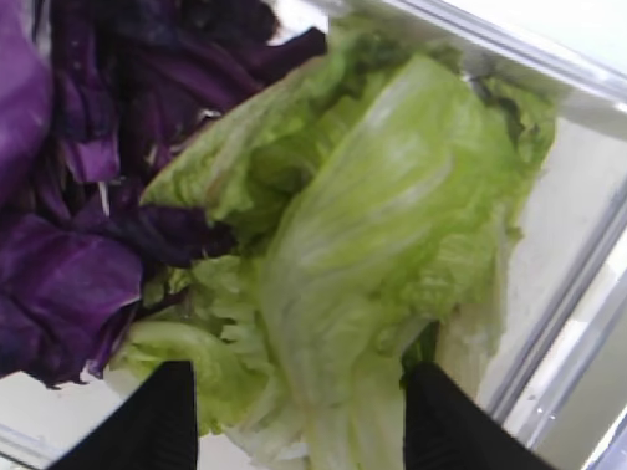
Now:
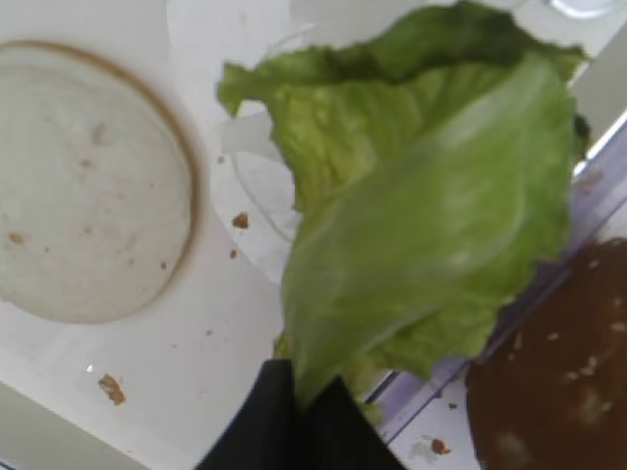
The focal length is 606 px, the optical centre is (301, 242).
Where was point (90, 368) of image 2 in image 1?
out of view
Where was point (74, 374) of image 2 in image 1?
out of view
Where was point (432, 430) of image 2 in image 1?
out of view
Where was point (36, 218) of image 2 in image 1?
out of view
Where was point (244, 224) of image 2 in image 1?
out of view
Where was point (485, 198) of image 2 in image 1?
moved
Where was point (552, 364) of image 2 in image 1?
out of view
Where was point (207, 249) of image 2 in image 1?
out of view
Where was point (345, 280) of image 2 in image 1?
moved
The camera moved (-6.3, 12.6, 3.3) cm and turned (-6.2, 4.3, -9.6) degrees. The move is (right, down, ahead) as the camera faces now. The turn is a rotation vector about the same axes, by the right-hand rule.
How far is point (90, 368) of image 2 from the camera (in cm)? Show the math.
Same point in image 1: out of view, so can't triangulate
Depth ≈ 23.4 cm
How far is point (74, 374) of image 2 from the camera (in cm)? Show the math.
Same point in image 1: out of view, so can't triangulate
Depth ≈ 23.6 cm
